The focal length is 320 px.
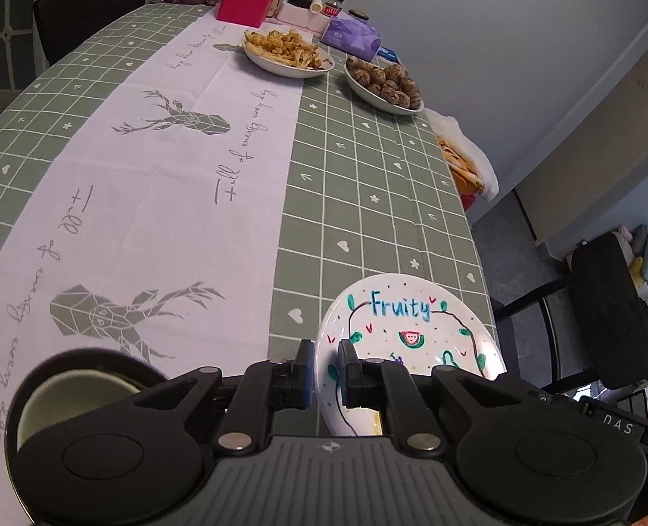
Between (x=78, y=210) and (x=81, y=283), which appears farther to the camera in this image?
(x=78, y=210)

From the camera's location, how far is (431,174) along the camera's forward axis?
0.528 metres

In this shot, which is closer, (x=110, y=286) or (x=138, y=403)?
(x=138, y=403)

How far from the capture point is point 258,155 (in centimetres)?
38.9

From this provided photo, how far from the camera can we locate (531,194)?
7.515 feet

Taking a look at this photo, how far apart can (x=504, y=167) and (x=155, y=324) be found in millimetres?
1558

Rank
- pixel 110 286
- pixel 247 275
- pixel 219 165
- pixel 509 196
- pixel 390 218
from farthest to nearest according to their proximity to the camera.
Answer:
1. pixel 509 196
2. pixel 390 218
3. pixel 219 165
4. pixel 247 275
5. pixel 110 286

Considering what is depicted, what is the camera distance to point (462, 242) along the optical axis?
0.459m

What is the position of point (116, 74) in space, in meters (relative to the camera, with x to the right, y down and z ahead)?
(-0.339, -0.310, 0.376)

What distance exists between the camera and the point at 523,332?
1.568 m

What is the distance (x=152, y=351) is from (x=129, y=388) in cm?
10.4

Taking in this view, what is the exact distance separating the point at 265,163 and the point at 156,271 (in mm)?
196

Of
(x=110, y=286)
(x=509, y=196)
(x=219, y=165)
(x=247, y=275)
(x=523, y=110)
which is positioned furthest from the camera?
(x=509, y=196)

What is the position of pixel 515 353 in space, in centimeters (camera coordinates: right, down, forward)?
(59.6, 27.9, 84.5)

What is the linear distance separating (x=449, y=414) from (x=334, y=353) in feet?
0.308

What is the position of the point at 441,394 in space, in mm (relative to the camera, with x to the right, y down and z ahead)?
(34, 39, 84)

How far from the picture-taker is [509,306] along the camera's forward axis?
91.5 cm

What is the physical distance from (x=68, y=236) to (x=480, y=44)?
1238mm

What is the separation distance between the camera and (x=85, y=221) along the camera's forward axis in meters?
0.255

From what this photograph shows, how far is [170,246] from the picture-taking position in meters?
0.282

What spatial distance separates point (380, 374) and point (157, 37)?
723 millimetres

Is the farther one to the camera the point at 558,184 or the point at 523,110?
the point at 558,184

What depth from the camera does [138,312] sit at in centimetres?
23.9
